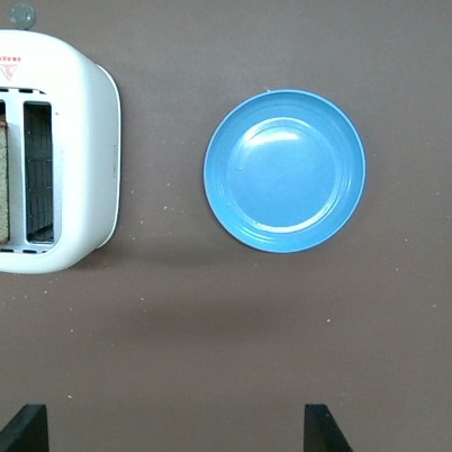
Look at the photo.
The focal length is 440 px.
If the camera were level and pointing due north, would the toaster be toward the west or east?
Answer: west
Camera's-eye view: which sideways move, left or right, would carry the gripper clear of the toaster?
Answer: right
